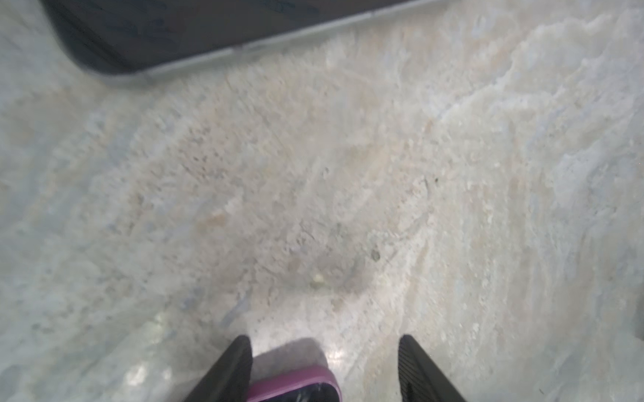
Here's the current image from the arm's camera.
<question>What's the z-distance of point (517, 213) from the camera? (in cm)</question>
<answer>13.9</answer>
<question>Does point (592, 134) fall at a range of less than 30 cm from the camera? True or false?</question>
<answer>True</answer>
<question>Measure the straight-line distance from point (592, 134) to point (464, 349). (in cm)</question>
<answer>14.5</answer>
<question>Which of point (464, 349) and point (84, 36) is the camera farther from?</question>
<answer>point (464, 349)</answer>
<question>Point (178, 237) vs point (304, 363): is the first one nearer the camera? True or false?</question>
<answer>True</answer>
<question>Estimate the distance from the camera to point (425, 221). (in cm)</question>
<answer>11.9</answer>
